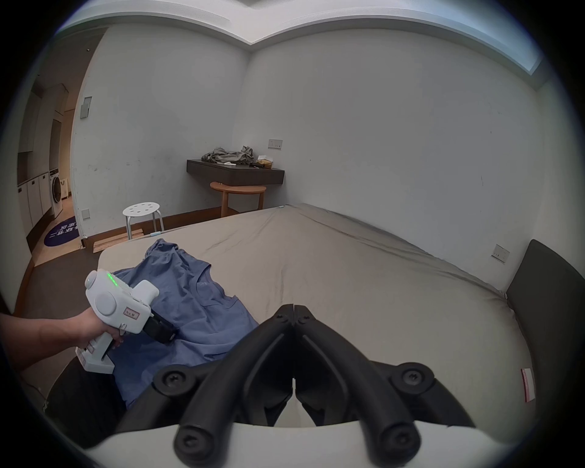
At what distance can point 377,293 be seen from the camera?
1.818 ft

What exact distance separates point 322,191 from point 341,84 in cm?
96.4

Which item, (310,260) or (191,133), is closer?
(310,260)

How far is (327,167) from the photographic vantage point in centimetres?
134.3

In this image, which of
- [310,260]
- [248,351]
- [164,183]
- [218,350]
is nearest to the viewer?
[248,351]

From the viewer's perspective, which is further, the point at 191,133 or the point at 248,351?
the point at 191,133

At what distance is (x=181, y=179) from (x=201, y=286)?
1756 millimetres

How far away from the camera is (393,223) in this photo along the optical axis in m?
1.140

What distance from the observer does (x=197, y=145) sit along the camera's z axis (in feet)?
5.345

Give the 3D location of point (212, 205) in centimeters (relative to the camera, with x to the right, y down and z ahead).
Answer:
(-105.5, -38.2, 213.9)

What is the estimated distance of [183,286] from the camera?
397 mm

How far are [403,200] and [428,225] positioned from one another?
255 mm

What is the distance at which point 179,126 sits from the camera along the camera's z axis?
53.01 inches

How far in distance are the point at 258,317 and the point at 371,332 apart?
1.006 feet

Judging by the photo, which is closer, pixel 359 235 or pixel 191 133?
pixel 359 235

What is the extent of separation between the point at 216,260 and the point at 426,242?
1317 millimetres

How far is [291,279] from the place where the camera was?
1.848 ft

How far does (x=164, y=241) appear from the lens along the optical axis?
55.0 cm

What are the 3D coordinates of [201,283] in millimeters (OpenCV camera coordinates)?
(-258, 139, 439)

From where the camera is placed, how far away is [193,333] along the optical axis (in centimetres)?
30.7

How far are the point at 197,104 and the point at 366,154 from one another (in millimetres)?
1821

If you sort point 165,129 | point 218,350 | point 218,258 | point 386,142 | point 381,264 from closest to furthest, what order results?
point 218,350 → point 218,258 → point 381,264 → point 386,142 → point 165,129

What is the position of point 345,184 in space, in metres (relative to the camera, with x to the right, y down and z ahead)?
(0.419, -0.398, 1.296)
